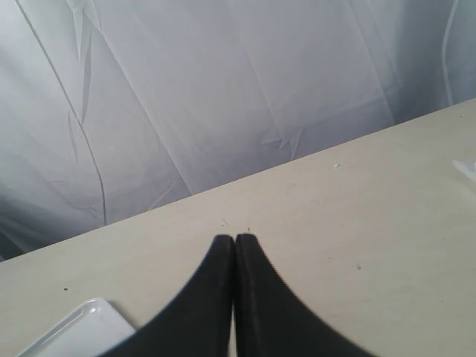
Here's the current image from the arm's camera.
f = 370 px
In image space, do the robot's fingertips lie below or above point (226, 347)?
above

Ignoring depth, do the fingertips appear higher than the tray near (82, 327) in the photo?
yes

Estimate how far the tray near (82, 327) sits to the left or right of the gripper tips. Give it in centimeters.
left by 19.5

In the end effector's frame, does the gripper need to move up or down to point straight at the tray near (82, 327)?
down

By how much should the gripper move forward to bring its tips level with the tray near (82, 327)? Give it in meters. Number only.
0.271

